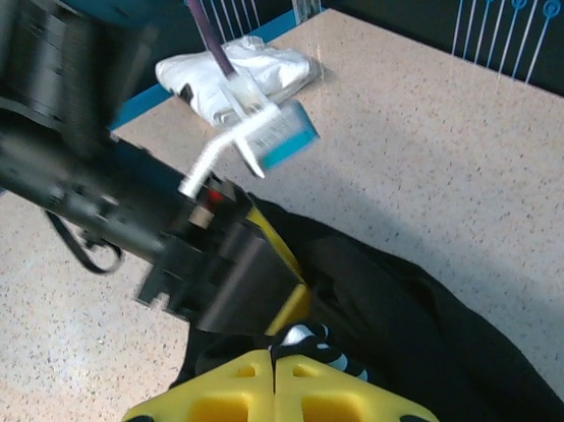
the point at <397, 18> depth: 61.3 cm
the point at <32, 402> depth: 35.2 cm
depth to the point at <55, 140>: 18.9 cm
farther from viewpoint the point at <391, 104> vs the point at <126, 194>: The point at <391, 104>
estimated depth of the point at <367, 174>: 44.9 cm
lens-to-point at <498, 36> distance: 49.5 cm
